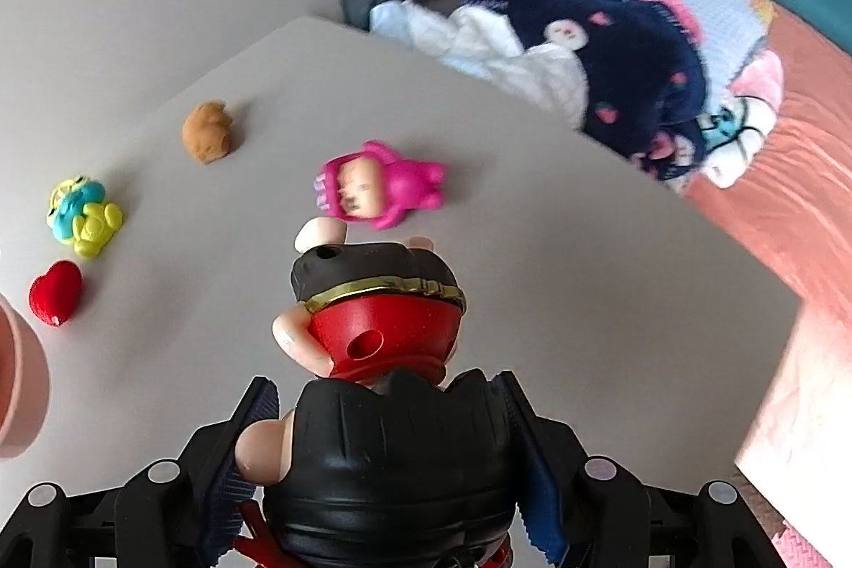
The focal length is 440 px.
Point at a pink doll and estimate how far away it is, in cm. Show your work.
Location: (372, 184)
Endpoints: (323, 168), (439, 206)
Size in pixels = √((439 − 323)² + (206 − 168)²) = 122 px
Physical size ≈ 6.3 cm
Depth = focal length × physical size / size in pixels = 440 × 6.3 / 122 = 22.7 cm
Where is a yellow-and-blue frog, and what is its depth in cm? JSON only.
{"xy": [80, 216], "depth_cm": 27.0}
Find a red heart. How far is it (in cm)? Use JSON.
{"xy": [52, 298], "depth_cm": 23.8}
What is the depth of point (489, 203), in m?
0.237
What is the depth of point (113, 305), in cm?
25.0
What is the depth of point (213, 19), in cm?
34.4
